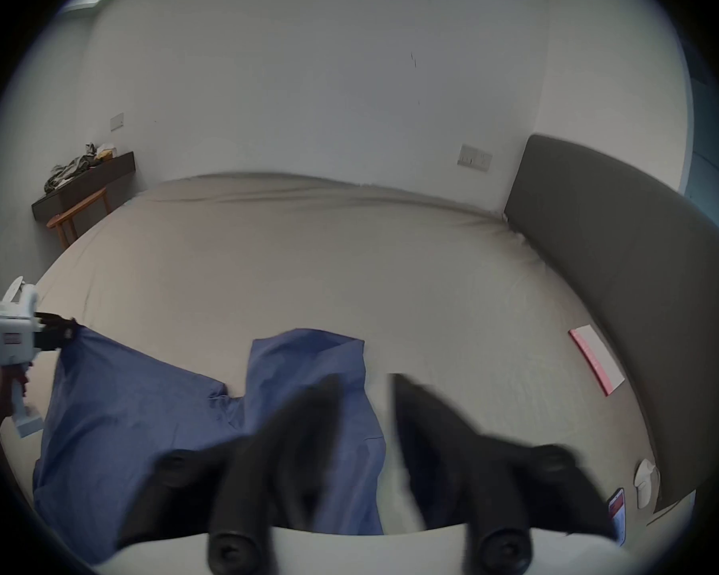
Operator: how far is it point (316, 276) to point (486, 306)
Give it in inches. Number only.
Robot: 14.7
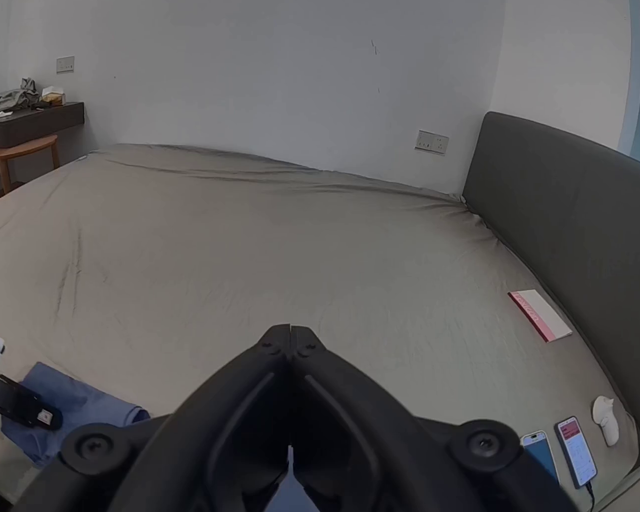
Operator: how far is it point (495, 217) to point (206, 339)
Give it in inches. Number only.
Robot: 48.2
